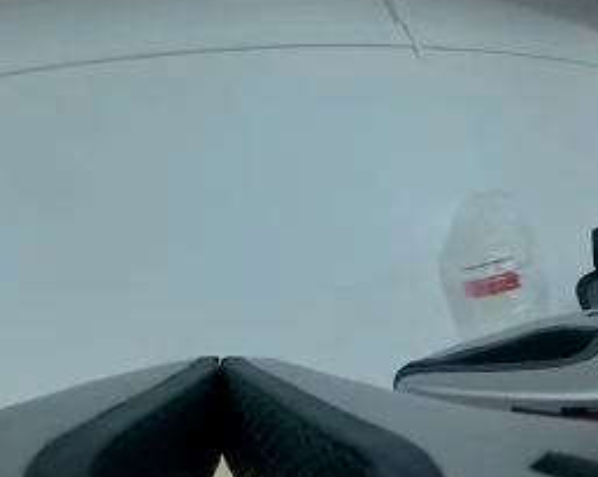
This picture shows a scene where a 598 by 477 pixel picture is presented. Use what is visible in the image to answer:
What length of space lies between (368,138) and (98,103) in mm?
978

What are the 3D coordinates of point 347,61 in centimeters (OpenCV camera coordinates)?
(22.5, -71.7, 136.3)

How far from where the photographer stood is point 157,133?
1.041 m

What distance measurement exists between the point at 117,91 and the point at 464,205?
4.014ft

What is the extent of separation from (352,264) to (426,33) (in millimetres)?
1248

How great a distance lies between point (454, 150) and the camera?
1415 millimetres

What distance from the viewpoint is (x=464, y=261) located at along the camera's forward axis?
1.161m

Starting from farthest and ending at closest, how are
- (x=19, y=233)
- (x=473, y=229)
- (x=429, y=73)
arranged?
(x=429, y=73) > (x=473, y=229) > (x=19, y=233)

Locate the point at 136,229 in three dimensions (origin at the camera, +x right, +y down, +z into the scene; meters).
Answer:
(-0.473, -0.020, 0.957)

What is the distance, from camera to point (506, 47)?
177.7 cm

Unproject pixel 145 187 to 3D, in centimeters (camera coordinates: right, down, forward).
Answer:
(-46.3, -15.1, 99.1)

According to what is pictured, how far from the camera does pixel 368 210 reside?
3.980 ft

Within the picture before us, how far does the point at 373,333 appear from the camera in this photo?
3.671ft

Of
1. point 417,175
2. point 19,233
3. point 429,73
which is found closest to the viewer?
point 19,233

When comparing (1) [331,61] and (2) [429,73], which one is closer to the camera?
(1) [331,61]

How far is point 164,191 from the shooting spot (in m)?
1.007

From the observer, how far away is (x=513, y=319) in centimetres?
103.5

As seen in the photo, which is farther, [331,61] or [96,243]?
[331,61]

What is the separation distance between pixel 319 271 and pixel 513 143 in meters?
1.163

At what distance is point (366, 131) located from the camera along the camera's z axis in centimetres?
129.5

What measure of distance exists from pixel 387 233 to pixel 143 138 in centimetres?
87.2

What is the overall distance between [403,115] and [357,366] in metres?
0.949

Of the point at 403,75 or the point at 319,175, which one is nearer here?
the point at 319,175
